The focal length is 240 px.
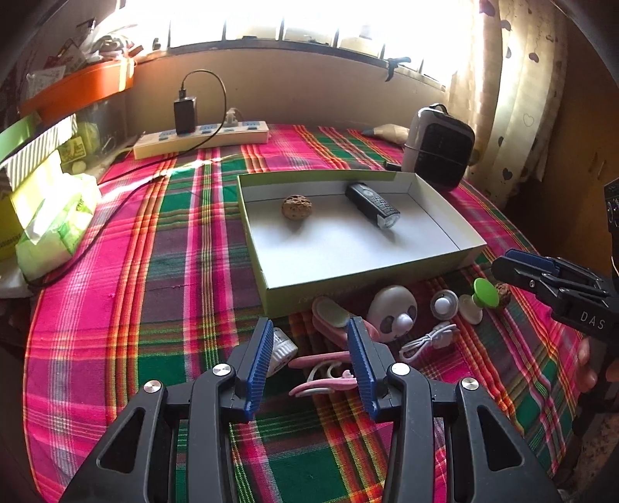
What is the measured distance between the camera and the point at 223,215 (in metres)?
0.23

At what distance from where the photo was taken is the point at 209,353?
13.8cm

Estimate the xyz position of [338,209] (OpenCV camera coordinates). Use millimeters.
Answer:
(32, -60, 261)

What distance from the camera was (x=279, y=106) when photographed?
503 millimetres

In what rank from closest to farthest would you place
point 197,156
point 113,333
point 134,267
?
point 113,333, point 134,267, point 197,156

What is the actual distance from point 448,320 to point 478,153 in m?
0.51

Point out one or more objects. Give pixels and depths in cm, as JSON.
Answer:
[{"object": "black bike light", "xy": [373, 205], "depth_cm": 24.0}, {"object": "wrinkled brown walnut", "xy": [297, 206], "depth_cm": 21.8}, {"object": "shallow green-edged cardboard box", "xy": [367, 278], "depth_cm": 16.4}, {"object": "pink plastic clips", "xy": [325, 372], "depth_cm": 13.2}]

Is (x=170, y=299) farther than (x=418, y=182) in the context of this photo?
No

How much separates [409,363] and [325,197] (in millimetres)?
200

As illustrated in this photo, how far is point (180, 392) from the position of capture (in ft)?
0.22

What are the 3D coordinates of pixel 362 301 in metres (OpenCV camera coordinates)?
(0.041, 0.030, 0.181)

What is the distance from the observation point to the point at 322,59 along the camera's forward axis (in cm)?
43.1

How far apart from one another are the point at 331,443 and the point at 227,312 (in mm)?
111

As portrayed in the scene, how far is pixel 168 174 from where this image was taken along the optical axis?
0.28 meters

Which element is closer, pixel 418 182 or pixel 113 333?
pixel 113 333

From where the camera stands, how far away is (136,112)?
37.8cm

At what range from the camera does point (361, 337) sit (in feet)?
0.32

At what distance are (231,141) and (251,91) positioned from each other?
22.7 cm
